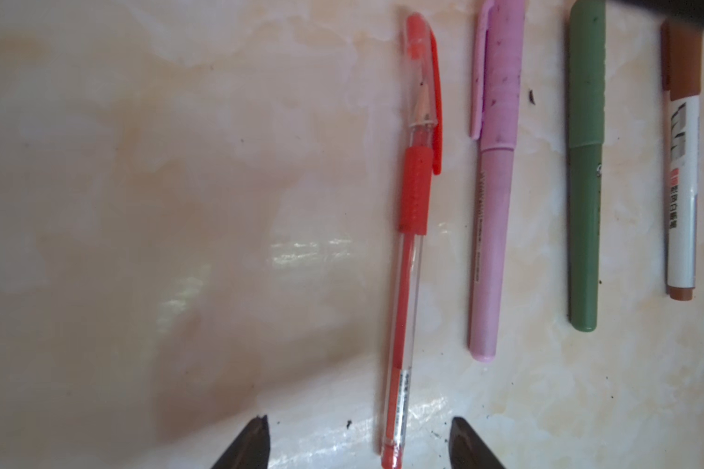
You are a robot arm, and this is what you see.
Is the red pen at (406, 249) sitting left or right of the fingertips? right
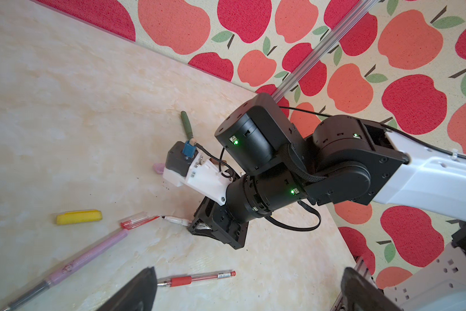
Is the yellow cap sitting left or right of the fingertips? left
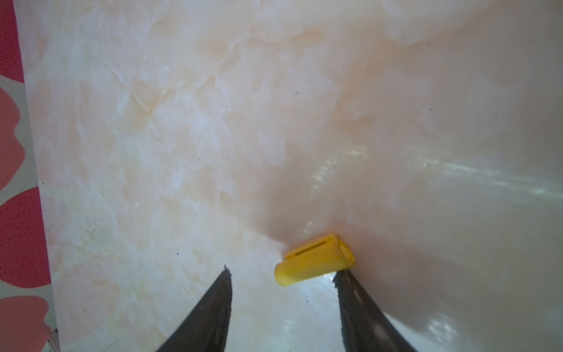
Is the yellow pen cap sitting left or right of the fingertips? right
